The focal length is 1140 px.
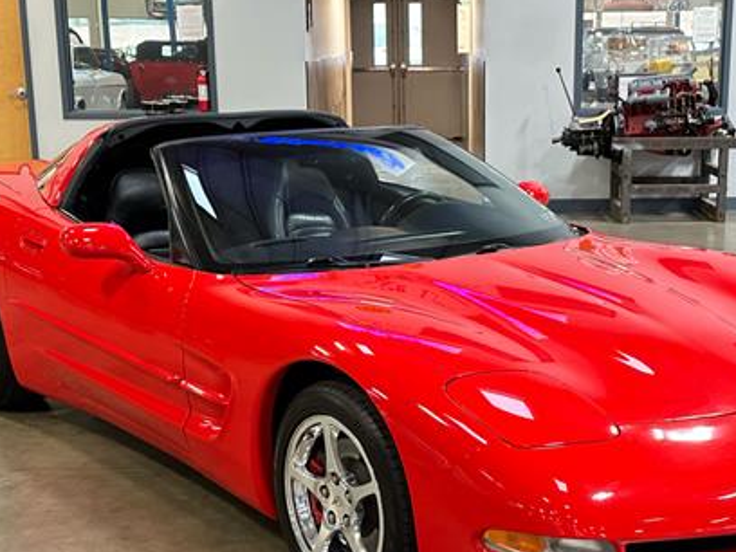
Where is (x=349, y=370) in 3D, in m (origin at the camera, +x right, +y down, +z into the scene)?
(-0.04, 0.22, 2.68)

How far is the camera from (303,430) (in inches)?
113

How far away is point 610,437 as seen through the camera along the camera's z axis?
239 centimetres

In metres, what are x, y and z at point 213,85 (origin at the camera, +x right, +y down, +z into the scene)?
(-1.41, -1.74, 10.70)

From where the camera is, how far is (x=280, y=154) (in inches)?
145

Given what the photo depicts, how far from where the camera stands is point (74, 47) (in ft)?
35.4

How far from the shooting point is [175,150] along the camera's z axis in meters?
3.63

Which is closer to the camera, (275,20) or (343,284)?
(343,284)

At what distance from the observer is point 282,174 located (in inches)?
142

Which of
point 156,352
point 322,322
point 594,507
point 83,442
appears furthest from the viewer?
point 83,442

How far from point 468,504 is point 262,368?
0.80 m

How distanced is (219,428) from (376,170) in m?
1.07

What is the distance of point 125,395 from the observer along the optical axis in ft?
11.8

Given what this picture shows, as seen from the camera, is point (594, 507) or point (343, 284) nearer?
point (594, 507)

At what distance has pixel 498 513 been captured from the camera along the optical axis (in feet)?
7.66

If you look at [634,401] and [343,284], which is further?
[343,284]

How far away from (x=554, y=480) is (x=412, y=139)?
195cm

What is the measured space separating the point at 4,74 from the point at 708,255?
8.81 m

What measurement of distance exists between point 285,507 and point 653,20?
8441mm

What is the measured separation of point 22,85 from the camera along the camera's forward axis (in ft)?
35.9

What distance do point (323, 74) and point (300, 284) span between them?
10.4m

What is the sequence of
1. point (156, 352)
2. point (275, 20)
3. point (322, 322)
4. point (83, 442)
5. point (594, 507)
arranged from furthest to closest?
1. point (275, 20)
2. point (83, 442)
3. point (156, 352)
4. point (322, 322)
5. point (594, 507)

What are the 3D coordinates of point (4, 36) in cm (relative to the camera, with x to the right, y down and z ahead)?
(-334, -219, 1088)
